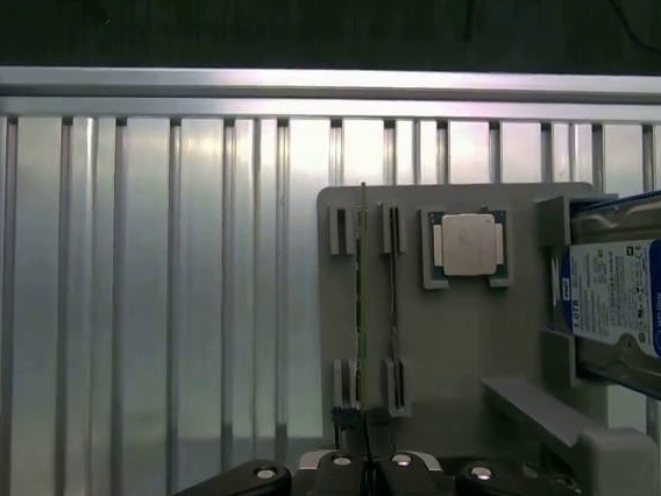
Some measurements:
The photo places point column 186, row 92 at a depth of 345 mm.
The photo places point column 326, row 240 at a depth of 330 mm.
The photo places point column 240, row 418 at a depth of 331 mm.
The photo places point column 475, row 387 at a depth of 326 mm.
